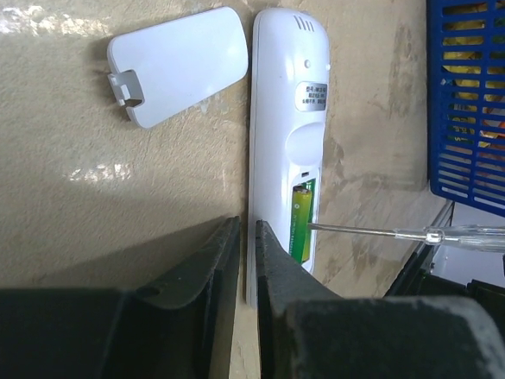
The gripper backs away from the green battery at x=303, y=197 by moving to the left.
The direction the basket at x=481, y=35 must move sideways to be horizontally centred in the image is left.
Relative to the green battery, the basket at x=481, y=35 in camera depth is farther.
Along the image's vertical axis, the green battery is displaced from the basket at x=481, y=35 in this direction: down.
